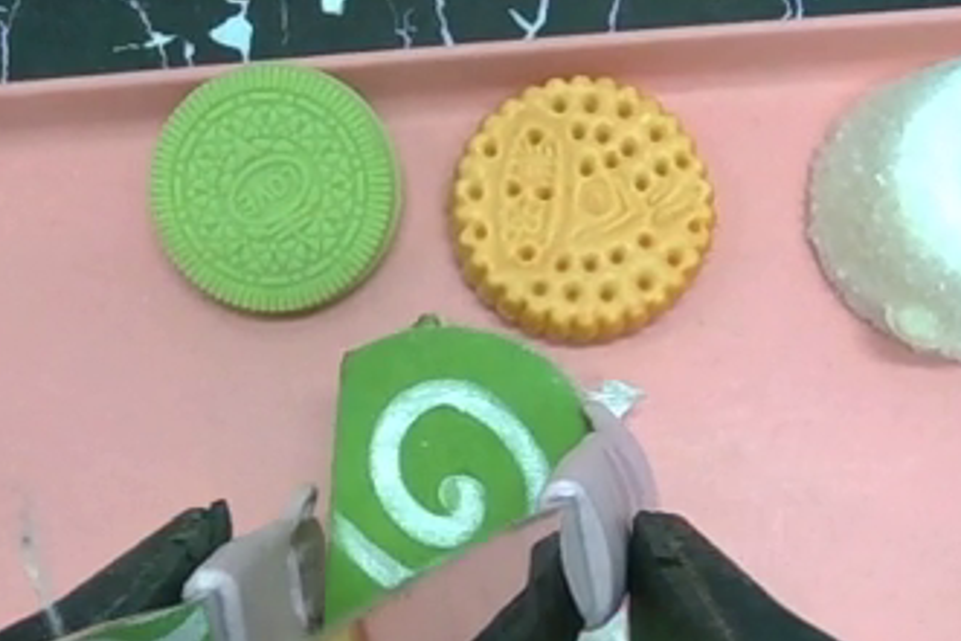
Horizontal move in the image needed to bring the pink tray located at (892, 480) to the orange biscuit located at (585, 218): left.
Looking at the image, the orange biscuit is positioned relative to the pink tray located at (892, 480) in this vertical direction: up.
